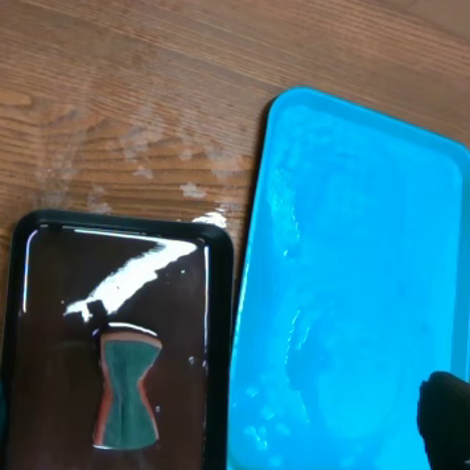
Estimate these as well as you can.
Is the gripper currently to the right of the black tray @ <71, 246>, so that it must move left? yes
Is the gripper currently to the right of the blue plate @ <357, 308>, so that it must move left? no
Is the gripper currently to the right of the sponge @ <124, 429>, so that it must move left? yes
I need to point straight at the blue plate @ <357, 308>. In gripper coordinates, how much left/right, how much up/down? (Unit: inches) In the gripper's frame, pointing the fingers straight at the blue plate @ <357, 308> calls for a shift of 6.3 inches to the right and 8.1 inches down.
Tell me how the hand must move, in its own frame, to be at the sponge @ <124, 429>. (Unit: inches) The hand-frame displacement from the fingertips to the sponge @ <124, 429> is 2.8 inches to the left, 8.8 inches down and 6.9 inches forward.
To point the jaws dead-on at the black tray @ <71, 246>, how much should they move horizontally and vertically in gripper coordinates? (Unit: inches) The in-plane displacement from the gripper axis to the black tray @ <71, 246> amounts to 4.9 inches to the left and 3.9 inches down.
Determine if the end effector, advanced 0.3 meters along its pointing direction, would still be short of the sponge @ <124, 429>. no
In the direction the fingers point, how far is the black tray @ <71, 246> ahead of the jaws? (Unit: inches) In the gripper's forward direction, the gap from the tips to the black tray @ <71, 246> measures 10.5 inches.
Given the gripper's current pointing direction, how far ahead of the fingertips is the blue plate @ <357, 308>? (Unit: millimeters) The approach-axis offset between the TCP and the blue plate @ <357, 308> is 322 millimeters.
